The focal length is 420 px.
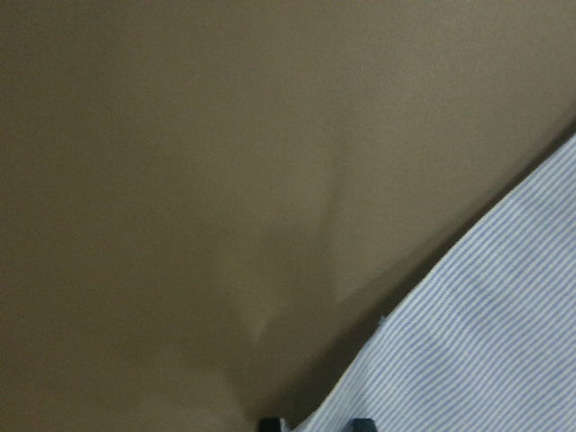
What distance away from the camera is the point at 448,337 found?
6.54 inches

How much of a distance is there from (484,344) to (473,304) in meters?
0.017

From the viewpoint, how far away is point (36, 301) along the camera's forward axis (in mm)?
144

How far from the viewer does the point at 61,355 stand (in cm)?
14.6

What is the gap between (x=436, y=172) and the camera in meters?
0.175

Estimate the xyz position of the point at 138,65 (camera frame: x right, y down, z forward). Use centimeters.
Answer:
(-5.4, -5.5, 15.0)

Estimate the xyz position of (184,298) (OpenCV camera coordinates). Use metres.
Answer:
(-0.039, 0.030, 0.155)

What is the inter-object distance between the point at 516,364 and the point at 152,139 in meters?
0.168

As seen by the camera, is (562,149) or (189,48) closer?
(189,48)

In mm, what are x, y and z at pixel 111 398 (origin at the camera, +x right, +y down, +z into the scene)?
(-63, 64, 150)

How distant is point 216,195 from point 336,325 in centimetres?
6.9

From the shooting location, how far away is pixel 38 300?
0.474 feet

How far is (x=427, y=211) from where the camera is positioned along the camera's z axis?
0.571 feet

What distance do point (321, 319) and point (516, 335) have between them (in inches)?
3.15

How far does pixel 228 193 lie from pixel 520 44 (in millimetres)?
143

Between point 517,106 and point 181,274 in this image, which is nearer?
point 181,274

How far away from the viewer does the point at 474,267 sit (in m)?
0.169

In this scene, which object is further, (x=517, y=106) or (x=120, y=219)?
(x=517, y=106)

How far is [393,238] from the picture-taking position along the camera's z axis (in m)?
0.171

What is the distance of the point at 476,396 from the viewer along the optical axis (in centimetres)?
16.7

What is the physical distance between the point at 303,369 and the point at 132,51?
0.134 metres
